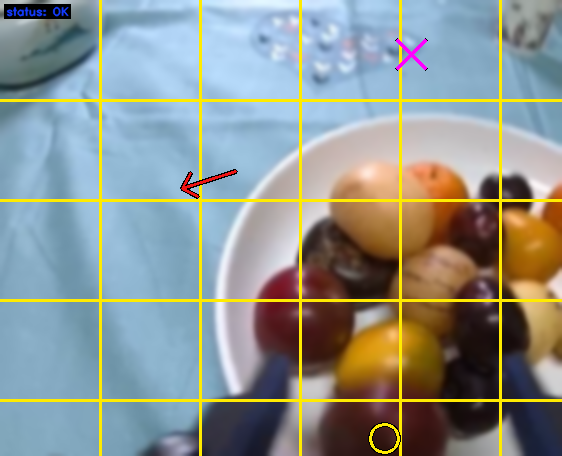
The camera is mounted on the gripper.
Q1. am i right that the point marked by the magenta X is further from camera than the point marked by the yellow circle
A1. Yep

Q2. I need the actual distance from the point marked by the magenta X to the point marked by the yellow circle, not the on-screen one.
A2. 368mm

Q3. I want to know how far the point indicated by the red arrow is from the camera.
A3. 269mm

